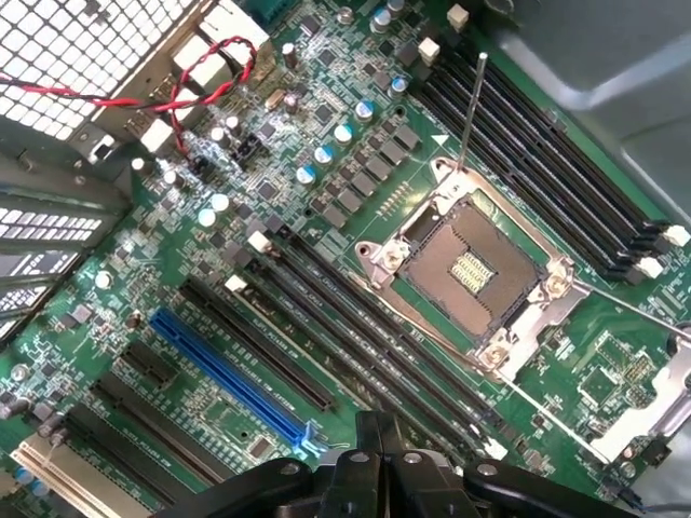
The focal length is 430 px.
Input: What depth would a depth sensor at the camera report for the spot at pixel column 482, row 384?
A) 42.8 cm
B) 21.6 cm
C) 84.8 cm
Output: B) 21.6 cm
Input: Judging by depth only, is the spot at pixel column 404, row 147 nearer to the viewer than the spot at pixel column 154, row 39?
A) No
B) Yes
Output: A) No
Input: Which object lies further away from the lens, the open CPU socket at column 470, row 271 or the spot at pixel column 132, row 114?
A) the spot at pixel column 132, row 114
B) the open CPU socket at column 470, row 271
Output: B) the open CPU socket at column 470, row 271
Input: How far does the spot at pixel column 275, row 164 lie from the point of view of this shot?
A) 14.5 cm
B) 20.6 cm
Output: B) 20.6 cm
